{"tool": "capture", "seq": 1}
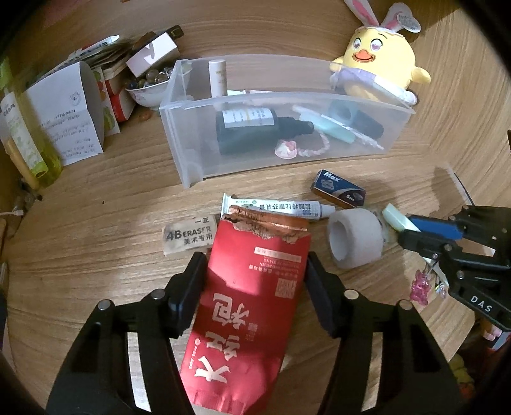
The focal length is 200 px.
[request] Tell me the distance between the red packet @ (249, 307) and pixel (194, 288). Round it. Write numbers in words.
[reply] Three centimetres
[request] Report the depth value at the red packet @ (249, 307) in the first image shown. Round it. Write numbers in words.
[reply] Nine centimetres
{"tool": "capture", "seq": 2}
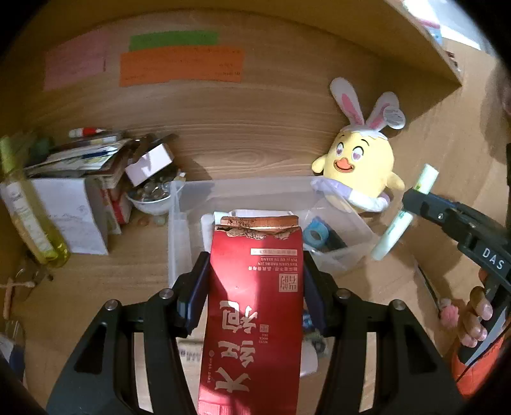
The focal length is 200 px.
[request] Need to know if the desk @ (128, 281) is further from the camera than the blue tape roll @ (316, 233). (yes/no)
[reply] No
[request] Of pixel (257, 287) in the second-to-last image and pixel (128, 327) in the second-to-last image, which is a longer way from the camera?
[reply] Pixel (257, 287) in the second-to-last image
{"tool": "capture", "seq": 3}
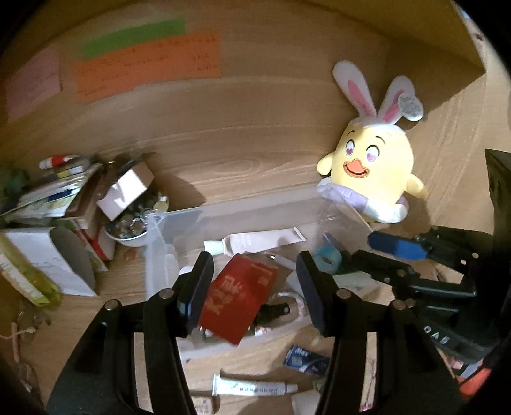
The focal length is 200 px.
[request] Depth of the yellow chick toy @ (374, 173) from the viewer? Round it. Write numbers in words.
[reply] Twenty-five centimetres
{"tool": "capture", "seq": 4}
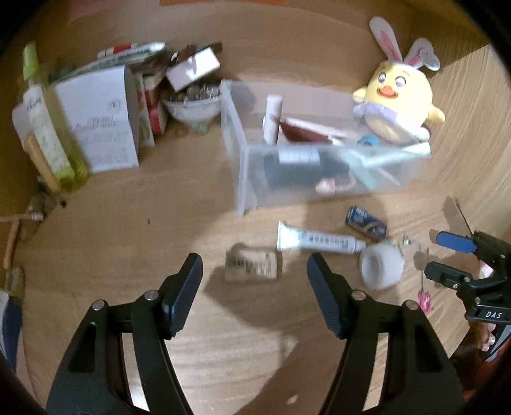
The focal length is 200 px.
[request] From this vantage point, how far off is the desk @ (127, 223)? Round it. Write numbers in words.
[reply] Seventeen centimetres
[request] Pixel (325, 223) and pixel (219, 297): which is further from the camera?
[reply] Pixel (325, 223)
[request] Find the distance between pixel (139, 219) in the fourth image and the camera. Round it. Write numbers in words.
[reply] Seventeen centimetres
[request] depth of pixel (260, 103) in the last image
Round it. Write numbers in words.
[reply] Twenty-five centimetres
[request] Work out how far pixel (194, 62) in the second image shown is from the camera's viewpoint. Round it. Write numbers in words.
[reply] Twenty-four centimetres
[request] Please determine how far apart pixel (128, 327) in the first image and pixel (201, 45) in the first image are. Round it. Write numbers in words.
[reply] Thirty-eight centimetres
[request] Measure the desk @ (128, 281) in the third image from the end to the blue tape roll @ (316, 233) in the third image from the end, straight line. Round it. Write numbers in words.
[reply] Twenty-eight centimetres
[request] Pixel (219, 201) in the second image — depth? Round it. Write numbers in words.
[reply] Thirty-one centimetres
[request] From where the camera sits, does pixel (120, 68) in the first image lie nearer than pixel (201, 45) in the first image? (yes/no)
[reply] Yes
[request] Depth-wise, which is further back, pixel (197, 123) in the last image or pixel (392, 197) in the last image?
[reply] Pixel (197, 123) in the last image
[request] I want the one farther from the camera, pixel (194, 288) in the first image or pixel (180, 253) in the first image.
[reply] Pixel (180, 253) in the first image
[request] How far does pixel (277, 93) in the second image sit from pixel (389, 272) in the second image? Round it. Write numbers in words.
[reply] Thirty-eight centimetres
